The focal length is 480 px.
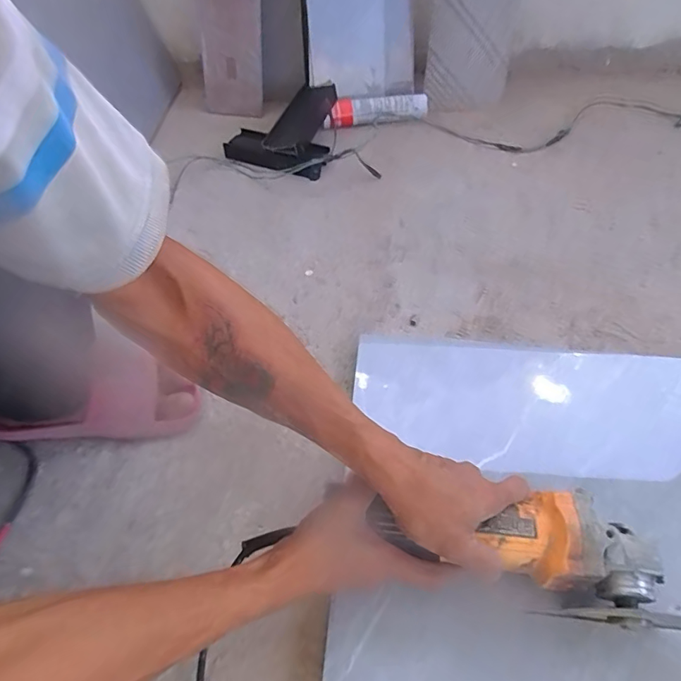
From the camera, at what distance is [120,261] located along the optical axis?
0.270m

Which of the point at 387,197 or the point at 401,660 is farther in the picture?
the point at 387,197

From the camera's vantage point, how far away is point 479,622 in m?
0.404

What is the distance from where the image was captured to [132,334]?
317 mm

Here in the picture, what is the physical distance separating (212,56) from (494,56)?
60.9 centimetres

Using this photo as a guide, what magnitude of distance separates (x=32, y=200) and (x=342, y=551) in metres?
0.302

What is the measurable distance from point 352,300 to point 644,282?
0.425 m

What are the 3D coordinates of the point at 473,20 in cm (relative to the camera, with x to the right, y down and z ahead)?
(27.1, -65.4, 99.6)

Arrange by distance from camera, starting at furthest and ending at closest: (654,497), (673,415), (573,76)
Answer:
(573,76) → (673,415) → (654,497)

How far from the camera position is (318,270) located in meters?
0.729

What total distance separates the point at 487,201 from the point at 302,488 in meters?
0.600

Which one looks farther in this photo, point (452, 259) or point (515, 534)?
point (452, 259)

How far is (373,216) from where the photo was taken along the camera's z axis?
821 mm

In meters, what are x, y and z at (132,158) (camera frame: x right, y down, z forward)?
(-0.124, -0.108, 0.282)

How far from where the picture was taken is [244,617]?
1.015ft

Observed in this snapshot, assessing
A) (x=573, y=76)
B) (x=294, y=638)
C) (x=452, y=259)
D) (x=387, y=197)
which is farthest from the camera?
(x=573, y=76)

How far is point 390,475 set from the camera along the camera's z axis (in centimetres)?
35.7

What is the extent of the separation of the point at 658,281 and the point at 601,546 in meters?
0.492

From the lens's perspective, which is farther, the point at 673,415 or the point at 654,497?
the point at 673,415

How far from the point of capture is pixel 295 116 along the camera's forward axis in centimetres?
106.5

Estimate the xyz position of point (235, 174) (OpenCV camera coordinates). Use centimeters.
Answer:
(-20.3, -31.9, 91.9)

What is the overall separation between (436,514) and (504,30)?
103.0 cm

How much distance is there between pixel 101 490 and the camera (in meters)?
0.496
